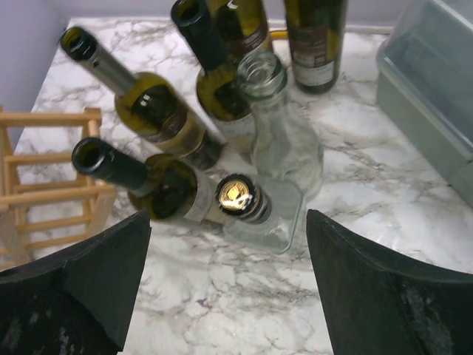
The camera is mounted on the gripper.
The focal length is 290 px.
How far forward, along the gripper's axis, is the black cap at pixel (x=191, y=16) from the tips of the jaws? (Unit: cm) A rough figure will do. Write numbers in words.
fifteen centimetres

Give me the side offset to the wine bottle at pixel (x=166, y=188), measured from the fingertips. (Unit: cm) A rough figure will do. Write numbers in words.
left six centimetres

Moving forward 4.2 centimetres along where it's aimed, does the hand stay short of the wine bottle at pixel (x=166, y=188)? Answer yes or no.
yes

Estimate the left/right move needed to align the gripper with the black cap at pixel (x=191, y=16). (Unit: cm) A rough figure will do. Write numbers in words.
left three centimetres

